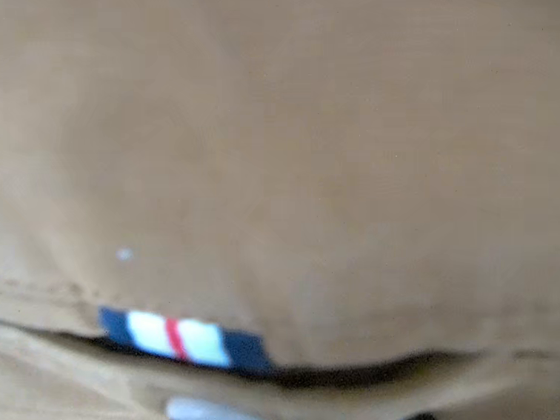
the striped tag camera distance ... 8.7 cm
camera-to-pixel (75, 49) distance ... 5.8 cm
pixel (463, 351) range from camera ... 8.1 cm
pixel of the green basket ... green basket not found
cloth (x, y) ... (269, 7)
